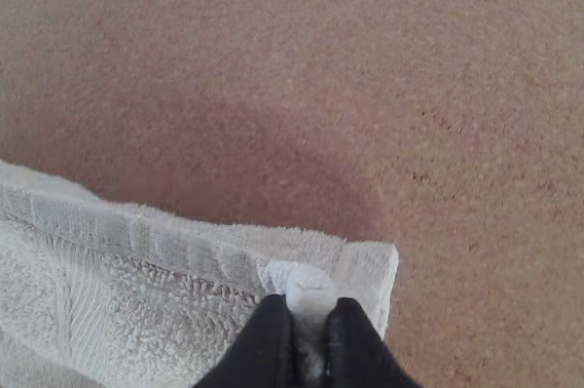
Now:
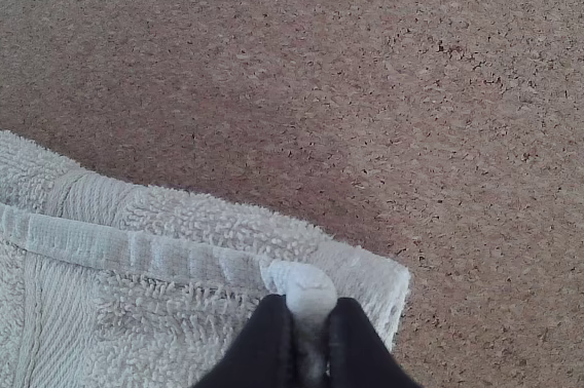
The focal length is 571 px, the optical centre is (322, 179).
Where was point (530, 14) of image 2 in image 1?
[478, 147]
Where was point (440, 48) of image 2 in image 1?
[414, 176]
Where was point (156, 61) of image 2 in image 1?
[222, 181]
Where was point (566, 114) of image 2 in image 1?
[500, 218]
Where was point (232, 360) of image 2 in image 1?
on the gripper
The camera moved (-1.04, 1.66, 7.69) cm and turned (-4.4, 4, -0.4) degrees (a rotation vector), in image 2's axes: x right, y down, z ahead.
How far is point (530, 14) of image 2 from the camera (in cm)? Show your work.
In image 1: (478, 147)
Lens distortion: too large to triangulate
Depth by eye ~ 13.9 cm
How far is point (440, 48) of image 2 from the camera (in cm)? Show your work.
In image 1: (414, 176)
Lens distortion: too large to triangulate
Depth by eye ~ 14.1 cm
